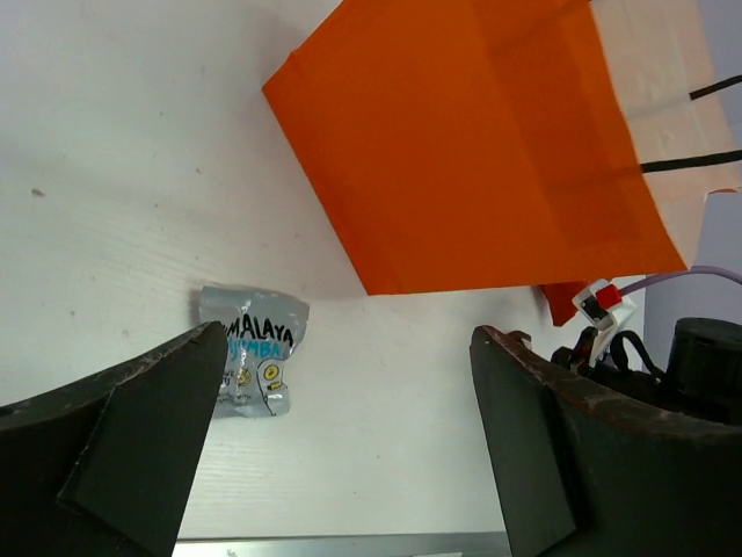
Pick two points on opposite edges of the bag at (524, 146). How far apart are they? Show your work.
Real size ~ 30.9 cm
Endpoints: (292, 146), (734, 146)
Apparent size = 734 - 292 = 442 px
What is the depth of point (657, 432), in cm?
5.9
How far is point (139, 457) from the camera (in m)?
0.096
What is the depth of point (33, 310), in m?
0.283
